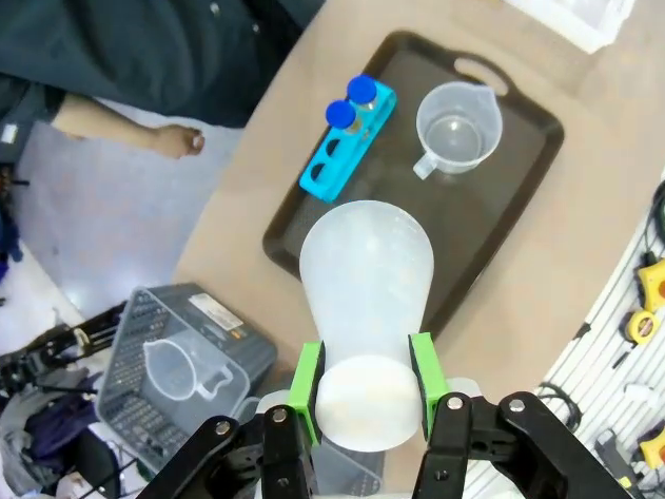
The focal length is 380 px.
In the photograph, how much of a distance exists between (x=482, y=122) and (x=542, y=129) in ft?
0.329

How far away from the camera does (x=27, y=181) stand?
201.7 centimetres

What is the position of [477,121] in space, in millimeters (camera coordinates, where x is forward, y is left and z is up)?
(468, -194, 171)

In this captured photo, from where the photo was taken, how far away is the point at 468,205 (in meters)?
0.502

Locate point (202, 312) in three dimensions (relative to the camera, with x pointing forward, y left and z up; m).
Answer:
(0.544, 0.193, -0.094)

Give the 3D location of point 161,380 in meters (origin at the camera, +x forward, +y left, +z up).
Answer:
(0.539, 0.270, -0.205)

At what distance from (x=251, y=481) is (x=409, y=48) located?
1.833 feet

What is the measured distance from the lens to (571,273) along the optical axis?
47.5 cm

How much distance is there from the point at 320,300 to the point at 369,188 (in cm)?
37.2

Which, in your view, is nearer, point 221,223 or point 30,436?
point 221,223

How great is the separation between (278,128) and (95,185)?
177.3 centimetres

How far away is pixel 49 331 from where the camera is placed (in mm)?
1981

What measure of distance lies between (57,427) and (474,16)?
7.036 ft

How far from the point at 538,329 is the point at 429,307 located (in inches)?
6.62

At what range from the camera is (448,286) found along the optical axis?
518 mm

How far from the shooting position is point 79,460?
148.2cm

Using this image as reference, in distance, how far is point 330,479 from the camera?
59.0 cm

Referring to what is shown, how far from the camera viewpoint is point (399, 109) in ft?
1.688

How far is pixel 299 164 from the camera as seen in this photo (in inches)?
22.15

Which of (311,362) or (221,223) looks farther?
(221,223)

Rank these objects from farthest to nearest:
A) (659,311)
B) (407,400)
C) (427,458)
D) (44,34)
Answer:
(659,311) → (44,34) → (407,400) → (427,458)

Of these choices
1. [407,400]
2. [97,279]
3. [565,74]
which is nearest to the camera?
[407,400]
